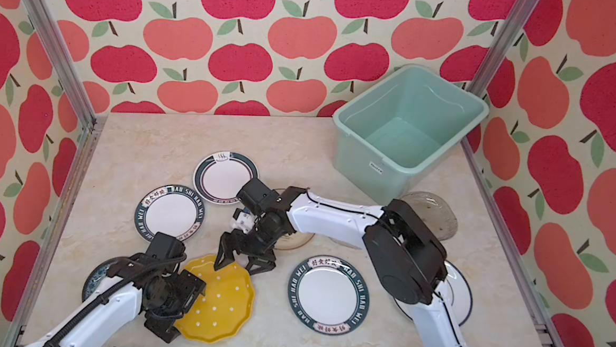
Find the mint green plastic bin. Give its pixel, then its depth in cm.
(382, 140), 119.2 cm
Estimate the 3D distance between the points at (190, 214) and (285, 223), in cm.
36.8
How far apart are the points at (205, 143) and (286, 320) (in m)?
0.56
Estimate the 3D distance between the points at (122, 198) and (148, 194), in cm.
7.1
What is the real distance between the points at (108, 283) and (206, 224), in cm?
42.8
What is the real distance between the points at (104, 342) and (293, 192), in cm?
39.5
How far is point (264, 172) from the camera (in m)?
1.10
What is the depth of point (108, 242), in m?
0.96
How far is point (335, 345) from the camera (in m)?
0.82
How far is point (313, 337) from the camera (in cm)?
82.2
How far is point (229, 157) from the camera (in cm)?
112.3
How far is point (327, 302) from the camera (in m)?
0.86
